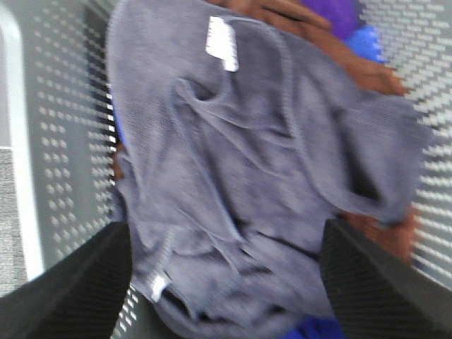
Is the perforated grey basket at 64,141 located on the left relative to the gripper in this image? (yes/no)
yes

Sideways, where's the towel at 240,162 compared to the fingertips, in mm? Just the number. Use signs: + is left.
-15

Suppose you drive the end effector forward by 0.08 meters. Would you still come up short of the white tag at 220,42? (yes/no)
yes

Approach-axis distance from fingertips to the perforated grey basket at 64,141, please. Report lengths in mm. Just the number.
139

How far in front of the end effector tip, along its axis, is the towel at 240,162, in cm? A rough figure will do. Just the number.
16

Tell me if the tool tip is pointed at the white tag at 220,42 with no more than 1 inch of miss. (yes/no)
no

